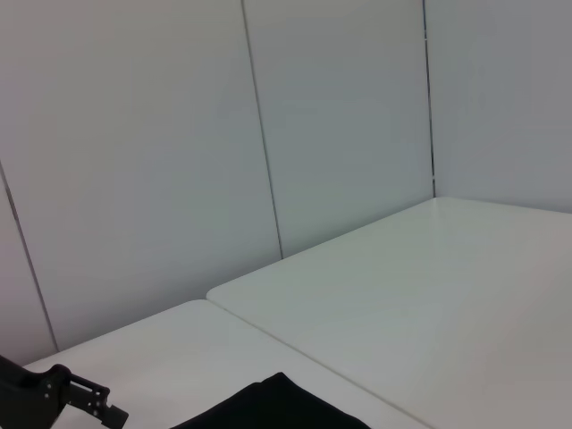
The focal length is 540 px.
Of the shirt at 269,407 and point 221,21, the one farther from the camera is point 221,21.
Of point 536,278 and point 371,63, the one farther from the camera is point 371,63.
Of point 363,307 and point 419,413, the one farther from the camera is point 363,307.
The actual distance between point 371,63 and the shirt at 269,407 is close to 27 inches.
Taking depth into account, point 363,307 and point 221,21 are 19 inches apart.
